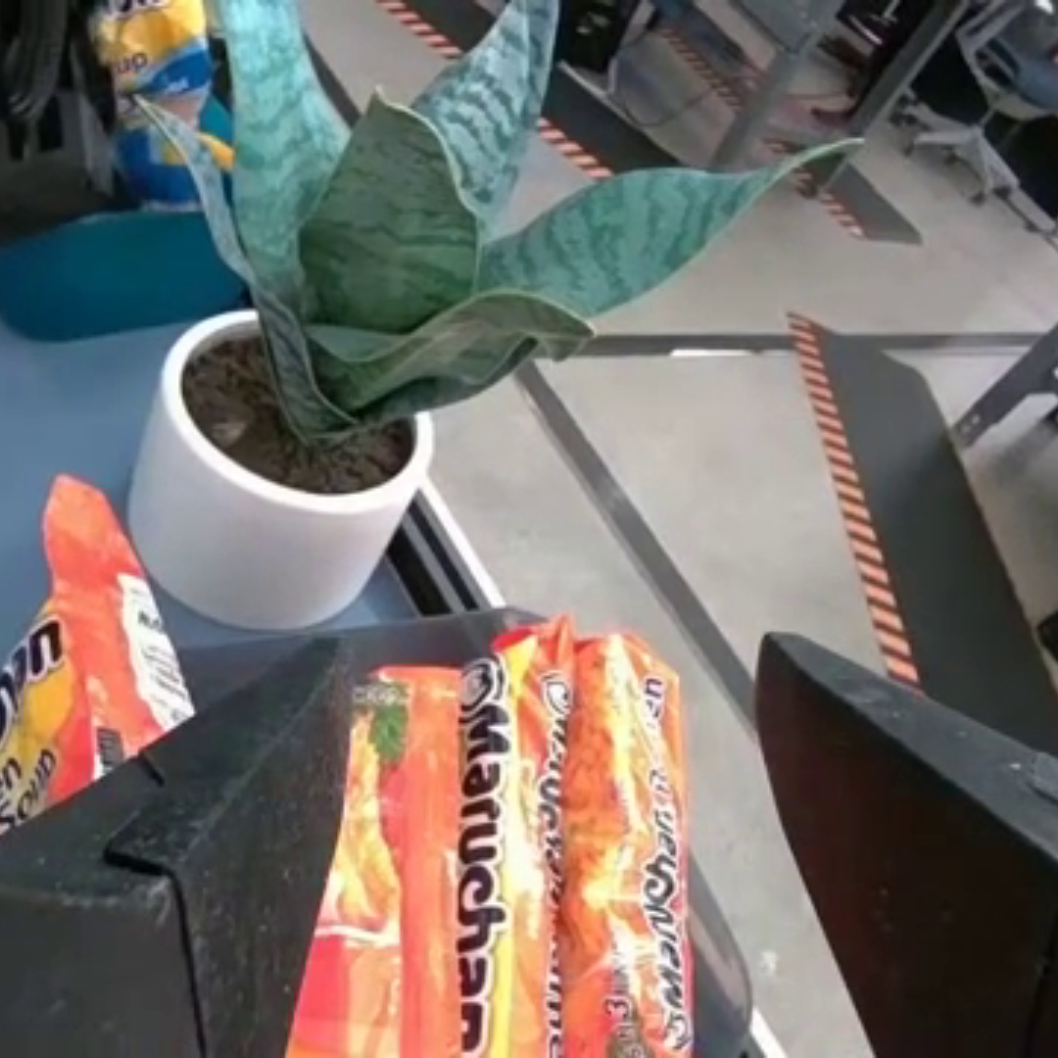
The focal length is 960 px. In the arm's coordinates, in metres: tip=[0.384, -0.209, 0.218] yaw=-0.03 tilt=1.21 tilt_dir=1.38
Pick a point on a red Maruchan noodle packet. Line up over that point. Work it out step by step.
Red Maruchan noodle packet: at (627, 847)
Spot straight below the gripper: (327, 1007)
Gap right in the picture ~ 0.071 m
Gap up in the picture ~ 0.048 m
Picture right, in the arm's axes = (cos(yaw), sin(yaw)) = (cos(-0.03), sin(-0.03)) = (1.000, -0.030)
Picture up, in the arm's axes = (-sin(yaw), cos(yaw)) = (0.030, 1.000)
Move = gap right * picture right + gap up * picture up = 0.071 * (1.000, -0.030) + 0.048 * (0.030, 1.000) = (0.072, 0.046) m
Goal = tip + move = (0.384, -0.209) + (0.072, 0.046) = (0.456, -0.163) m
Distance to move = sqrt(0.072**2 + 0.046**2) = 0.085 m
Lined up before the move (within 0.02 m)? 0.085 >= 0.02, so no
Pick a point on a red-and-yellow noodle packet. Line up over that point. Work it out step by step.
Red-and-yellow noodle packet: at (380, 994)
Spot straight below the gripper: (327, 1007)
Gap right in the picture ~ 0.010 m
Gap up in the picture ~ 0.003 m
Picture right, in the arm's axes = (cos(yaw), sin(yaw)) = (cos(-0.03), sin(-0.03)) = (1.000, -0.030)
Picture up, in the arm's axes = (-sin(yaw), cos(yaw)) = (0.030, 1.000)
Move = gap right * picture right + gap up * picture up = 0.010 * (1.000, -0.030) + 0.003 * (0.030, 1.000) = (0.010, 0.003) m
Goal = tip + move = (0.384, -0.209) + (0.010, 0.003) = (0.394, -0.206) m
Distance to move = sqrt(0.010**2 + 0.003**2) = 0.010 m
Lined up before the move (within 0.02 m)? 0.010 < 0.02, so yes
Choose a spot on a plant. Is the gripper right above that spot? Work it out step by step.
Plant: at (360, 310)
Spot straight below the gripper: (327, 1007)
Gap right in the picture ~ -0.023 m (as if seen from straight overhead; perspective puts the point's pixel right of the landing spot)
Gap up in the picture ~ 0.168 m
Picture right, in the arm's axes = (cos(yaw), sin(yaw)) = (cos(-0.03), sin(-0.03)) = (1.000, -0.030)
Picture up, in the arm's axes = (-sin(yaw), cos(yaw)) = (0.030, 1.000)
Move = gap right * picture right + gap up * picture up = -0.023 * (1.000, -0.030) + 0.168 * (0.030, 1.000) = (-0.018, 0.169) m
Goal = tip + move = (0.384, -0.209) + (-0.018, 0.169) = (0.366, -0.040) m
Distance to move = sqrt((-0.018)**2 + 0.169**2) = 0.170 m
Lined up (within 0.02 m)? 0.170 >= 0.02, so no
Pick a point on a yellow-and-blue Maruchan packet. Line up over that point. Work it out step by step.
Yellow-and-blue Maruchan packet: at (171, 74)
Spot straight below the gripper: (327, 1007)
Gap right in the picture ~ -0.112 m
Gap up in the picture ~ 0.337 m
Picture right, in the arm's axes = (cos(yaw), sin(yaw)) = (cos(-0.03), sin(-0.03)) = (1.000, -0.030)
Picture up, in the arm's axes = (-sin(yaw), cos(yaw)) = (0.030, 1.000)
Move = gap right * picture right + gap up * picture up = -0.112 * (1.000, -0.030) + 0.337 * (0.030, 1.000) = (-0.102, 0.340) m
Goal = tip + move = (0.384, -0.209) + (-0.102, 0.340) = (0.282, 0.131) m
Distance to move = sqrt((-0.102)**2 + 0.340**2) = 0.355 m
Lined up before the move (within 0.02 m)? 0.355 >= 0.02, so no
